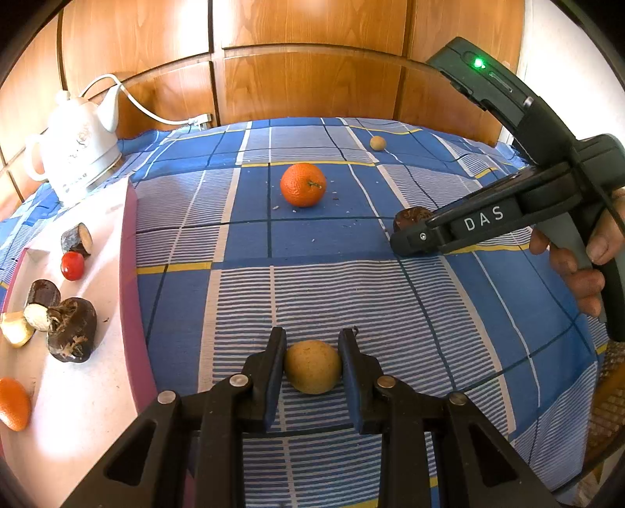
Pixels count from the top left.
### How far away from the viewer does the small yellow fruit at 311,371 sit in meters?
Around 0.097 m

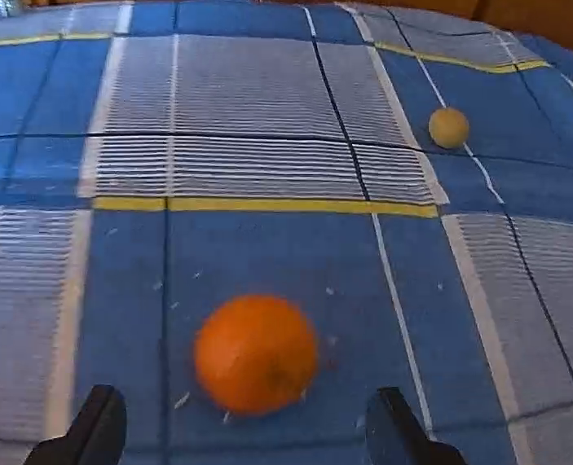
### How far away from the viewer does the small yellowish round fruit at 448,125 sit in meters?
Around 0.274 m

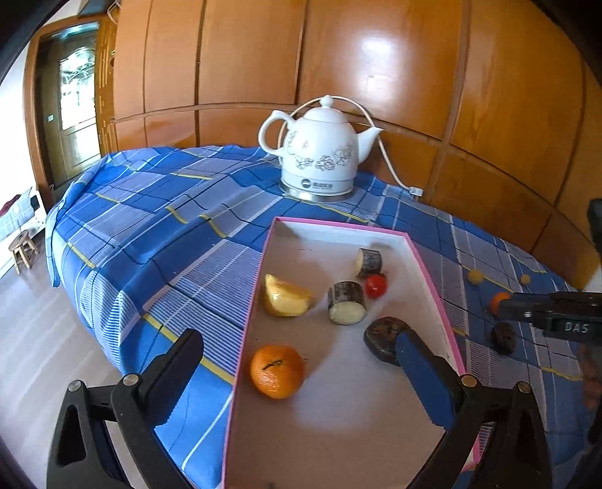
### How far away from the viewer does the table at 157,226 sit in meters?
Around 0.303 m

